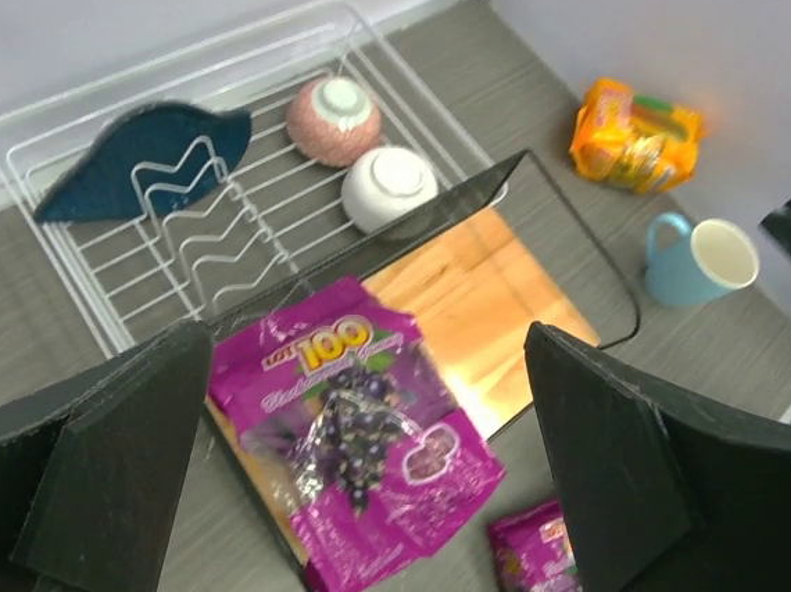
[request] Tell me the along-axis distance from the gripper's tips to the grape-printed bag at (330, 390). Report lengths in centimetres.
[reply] 6.0 cm
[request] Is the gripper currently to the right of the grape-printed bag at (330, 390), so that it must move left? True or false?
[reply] True
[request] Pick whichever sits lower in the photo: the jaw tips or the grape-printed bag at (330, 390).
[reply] The grape-printed bag at (330, 390)
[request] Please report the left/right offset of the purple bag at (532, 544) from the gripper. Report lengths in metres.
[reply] Right: 0.139 m
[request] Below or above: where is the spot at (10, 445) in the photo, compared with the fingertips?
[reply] Below
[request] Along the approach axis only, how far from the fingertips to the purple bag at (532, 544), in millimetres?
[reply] 32 mm
